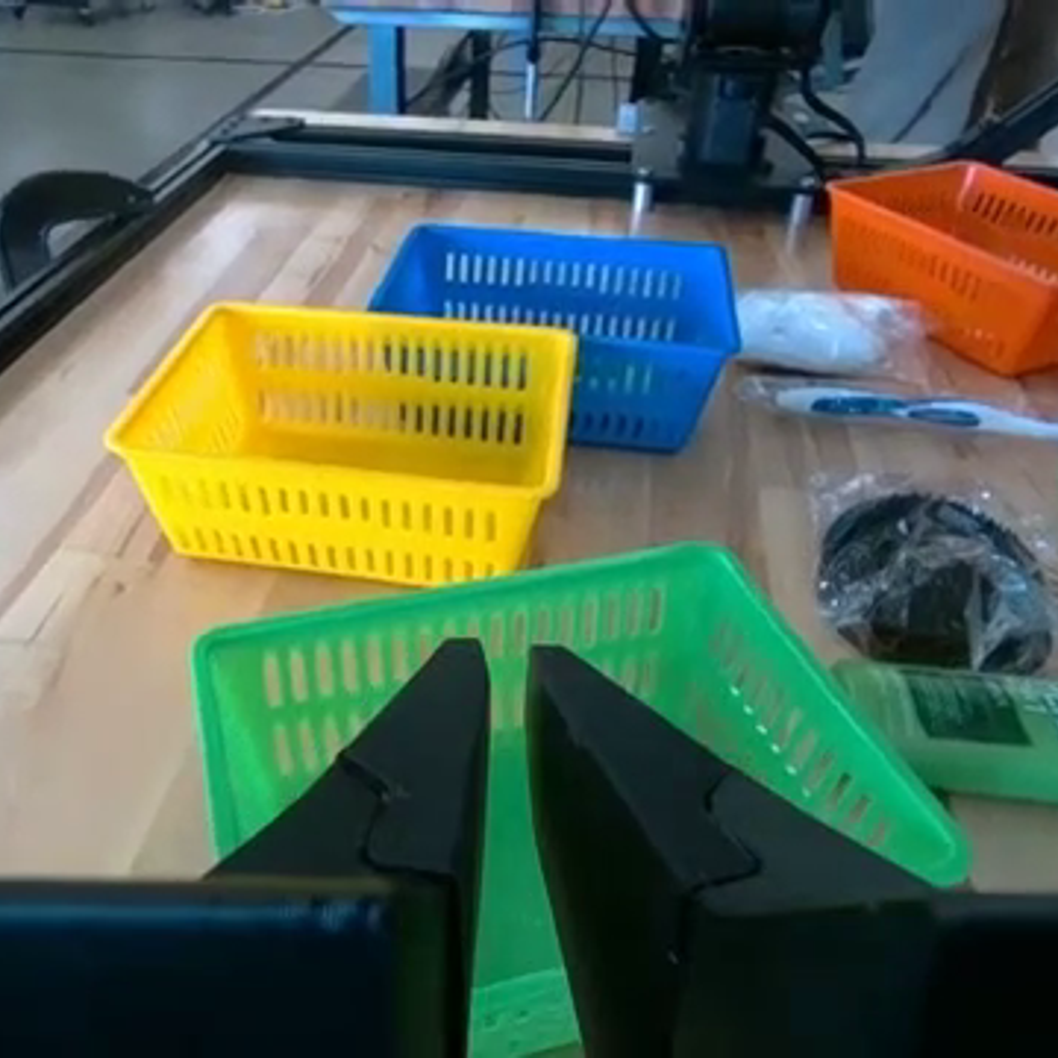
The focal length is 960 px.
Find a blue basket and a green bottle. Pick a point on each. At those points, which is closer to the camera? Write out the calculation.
Blue basket: at (633, 292), depth ~ 48.1 cm
Green bottle: at (997, 736), depth ~ 26.9 cm
Comparison: 26.9 < 48.1
Closer: green bottle
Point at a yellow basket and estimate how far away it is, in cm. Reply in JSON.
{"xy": [339, 439], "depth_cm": 43.2}
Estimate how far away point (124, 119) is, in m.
3.822
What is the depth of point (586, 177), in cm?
70.8
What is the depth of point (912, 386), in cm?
47.0
